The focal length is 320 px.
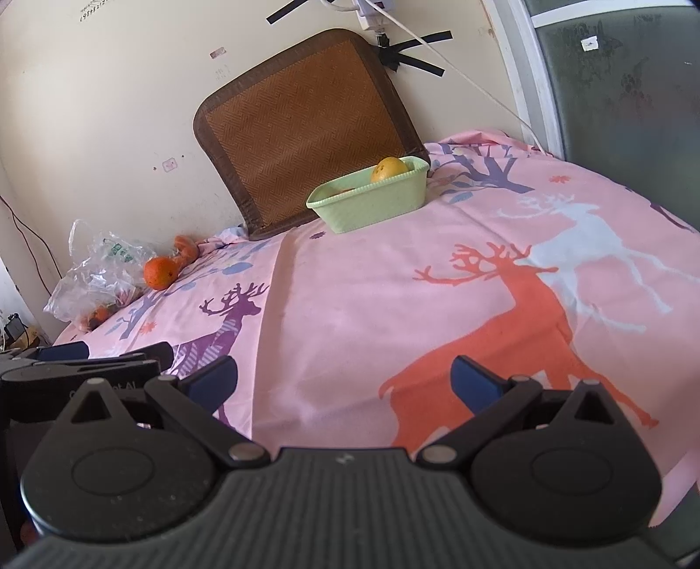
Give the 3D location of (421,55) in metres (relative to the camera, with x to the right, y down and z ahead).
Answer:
(0.158, -0.444, 0.521)

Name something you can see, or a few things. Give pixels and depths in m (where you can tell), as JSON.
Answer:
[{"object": "yellow fruit", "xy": [390, 170]}, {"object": "clear plastic bag", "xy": [101, 276]}, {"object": "light green basket", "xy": [372, 201], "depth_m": 0.406}, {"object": "pink deer-print cloth", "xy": [350, 307], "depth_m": 0.280}, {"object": "orange", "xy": [161, 272], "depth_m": 0.525}, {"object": "brown woven mat", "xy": [302, 131], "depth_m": 0.577}]

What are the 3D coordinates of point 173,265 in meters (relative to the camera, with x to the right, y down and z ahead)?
(-0.310, -0.026, 0.547)

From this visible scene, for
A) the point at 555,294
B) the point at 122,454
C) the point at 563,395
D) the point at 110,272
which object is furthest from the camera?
the point at 110,272

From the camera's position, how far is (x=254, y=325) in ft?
1.01

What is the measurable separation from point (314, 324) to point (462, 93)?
570 millimetres

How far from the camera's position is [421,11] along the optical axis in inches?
18.60

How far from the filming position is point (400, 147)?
0.59 m

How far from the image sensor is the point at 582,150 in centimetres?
43.9

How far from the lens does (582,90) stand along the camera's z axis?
0.36 meters

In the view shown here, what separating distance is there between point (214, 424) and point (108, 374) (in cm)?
10.5

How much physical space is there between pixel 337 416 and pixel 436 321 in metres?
0.10

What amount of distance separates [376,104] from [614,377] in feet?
1.89

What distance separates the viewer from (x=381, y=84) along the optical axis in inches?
20.93

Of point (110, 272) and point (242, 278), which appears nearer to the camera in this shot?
point (242, 278)

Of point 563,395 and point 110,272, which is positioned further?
point 110,272

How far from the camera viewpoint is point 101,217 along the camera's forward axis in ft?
2.13

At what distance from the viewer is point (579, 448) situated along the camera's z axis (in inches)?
1.83
